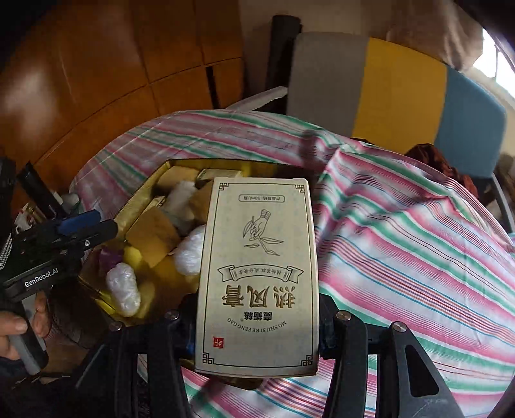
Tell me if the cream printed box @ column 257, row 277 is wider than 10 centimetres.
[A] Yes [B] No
[B] No
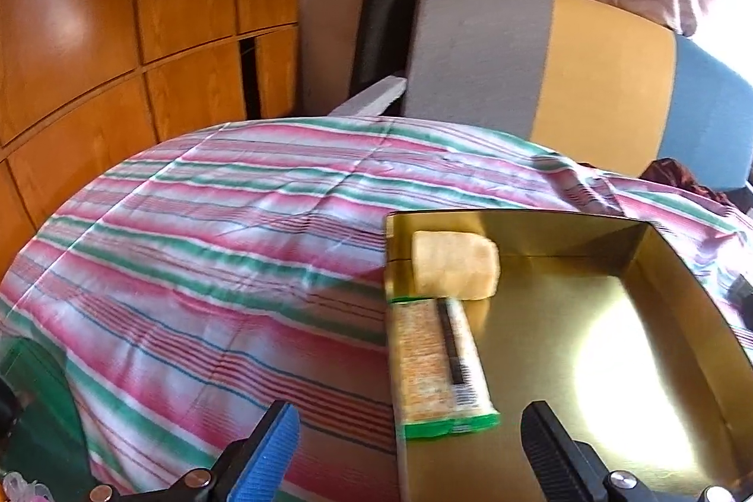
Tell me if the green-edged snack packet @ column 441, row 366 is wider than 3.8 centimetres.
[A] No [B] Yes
[B] Yes
